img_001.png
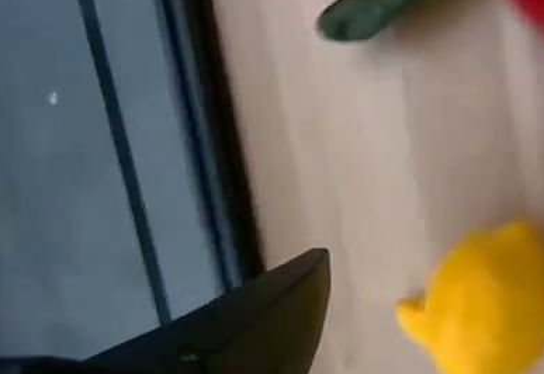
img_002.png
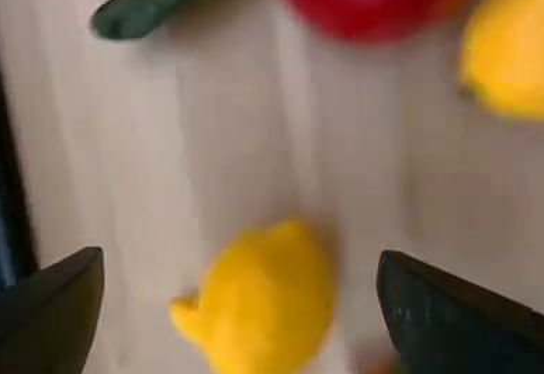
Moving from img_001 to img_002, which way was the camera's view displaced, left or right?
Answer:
right
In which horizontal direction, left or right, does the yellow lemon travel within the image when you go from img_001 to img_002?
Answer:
left
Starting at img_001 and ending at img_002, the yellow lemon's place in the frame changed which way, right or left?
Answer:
left
